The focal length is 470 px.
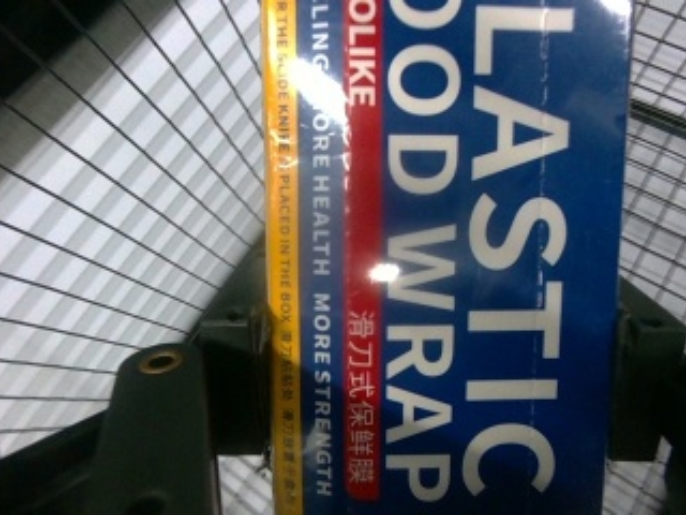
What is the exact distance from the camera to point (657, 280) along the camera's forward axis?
0.627 feet

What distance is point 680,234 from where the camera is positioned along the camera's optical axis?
0.639 ft

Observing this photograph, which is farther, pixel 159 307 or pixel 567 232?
pixel 159 307

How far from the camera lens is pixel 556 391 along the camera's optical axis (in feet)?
0.209

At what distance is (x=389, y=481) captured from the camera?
65 millimetres

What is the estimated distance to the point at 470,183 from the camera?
6.0 centimetres

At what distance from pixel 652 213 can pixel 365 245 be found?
0.641ft

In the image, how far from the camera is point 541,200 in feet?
0.197

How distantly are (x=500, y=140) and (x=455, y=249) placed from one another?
15 millimetres

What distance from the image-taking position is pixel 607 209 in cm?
6.1

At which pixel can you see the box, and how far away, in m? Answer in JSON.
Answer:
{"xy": [476, 215], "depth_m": 0.060}

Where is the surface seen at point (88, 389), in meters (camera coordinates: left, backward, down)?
(0.123, -0.234, 0.064)

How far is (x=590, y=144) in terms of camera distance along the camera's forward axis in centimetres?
6.0

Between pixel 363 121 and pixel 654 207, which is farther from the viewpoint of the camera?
pixel 654 207

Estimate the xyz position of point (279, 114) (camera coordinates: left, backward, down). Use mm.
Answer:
(8, -61, -19)

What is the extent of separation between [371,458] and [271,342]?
2.1cm
